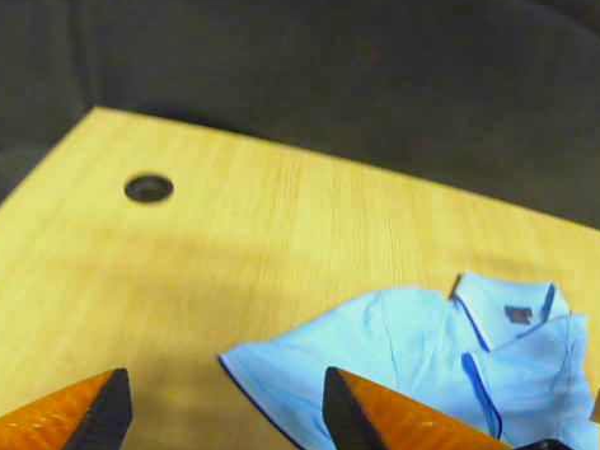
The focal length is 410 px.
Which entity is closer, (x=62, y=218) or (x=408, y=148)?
(x=62, y=218)

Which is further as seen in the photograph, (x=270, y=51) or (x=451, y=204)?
(x=451, y=204)

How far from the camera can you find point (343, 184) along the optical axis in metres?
0.51

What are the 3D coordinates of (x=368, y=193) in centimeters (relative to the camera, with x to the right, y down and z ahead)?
(8.7, -4.4, 51.1)

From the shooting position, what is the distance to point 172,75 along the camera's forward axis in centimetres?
46.8

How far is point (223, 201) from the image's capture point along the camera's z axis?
0.44 metres

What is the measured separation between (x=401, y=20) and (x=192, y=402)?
45.5 cm

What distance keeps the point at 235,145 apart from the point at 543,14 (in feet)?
1.42

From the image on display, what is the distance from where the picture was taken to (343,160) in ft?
1.80

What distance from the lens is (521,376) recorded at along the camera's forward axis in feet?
1.07

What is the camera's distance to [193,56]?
0.45 m

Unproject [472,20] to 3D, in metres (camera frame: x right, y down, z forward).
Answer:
(0.199, -0.244, 0.364)

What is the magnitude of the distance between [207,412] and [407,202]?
37.4 cm

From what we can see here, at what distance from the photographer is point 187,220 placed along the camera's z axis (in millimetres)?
406

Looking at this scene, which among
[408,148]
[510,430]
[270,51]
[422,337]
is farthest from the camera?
[408,148]

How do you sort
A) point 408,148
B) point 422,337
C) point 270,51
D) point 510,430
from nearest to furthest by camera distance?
point 510,430, point 422,337, point 270,51, point 408,148

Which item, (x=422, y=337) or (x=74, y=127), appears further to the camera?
(x=74, y=127)

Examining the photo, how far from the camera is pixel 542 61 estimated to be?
0.38m

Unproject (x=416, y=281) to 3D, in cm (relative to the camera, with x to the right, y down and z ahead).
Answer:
(12.5, 6.8, 41.6)

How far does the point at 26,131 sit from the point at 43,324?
1.177ft

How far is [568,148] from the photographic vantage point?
46.3cm

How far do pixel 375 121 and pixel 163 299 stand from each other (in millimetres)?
344

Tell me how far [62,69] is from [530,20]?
594 mm
